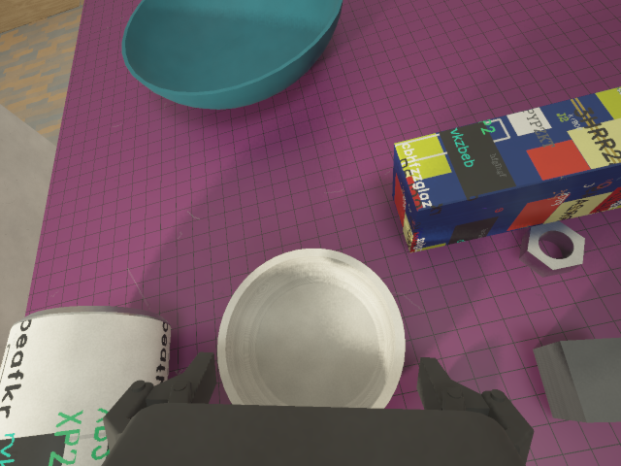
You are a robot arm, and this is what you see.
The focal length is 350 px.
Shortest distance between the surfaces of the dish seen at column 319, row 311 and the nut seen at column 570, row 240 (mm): 79
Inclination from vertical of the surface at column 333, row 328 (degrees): 90
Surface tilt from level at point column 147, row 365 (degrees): 80
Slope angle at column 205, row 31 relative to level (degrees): 33
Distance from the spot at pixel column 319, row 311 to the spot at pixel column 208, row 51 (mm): 269
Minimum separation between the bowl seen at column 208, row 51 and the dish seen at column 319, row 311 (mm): 117
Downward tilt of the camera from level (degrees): 63
